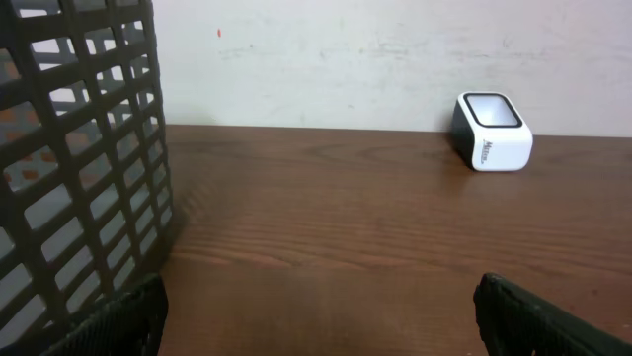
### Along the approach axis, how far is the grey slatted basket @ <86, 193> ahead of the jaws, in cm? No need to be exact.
9 centimetres

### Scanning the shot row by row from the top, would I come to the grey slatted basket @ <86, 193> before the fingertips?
yes

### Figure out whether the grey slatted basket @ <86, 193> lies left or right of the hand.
left

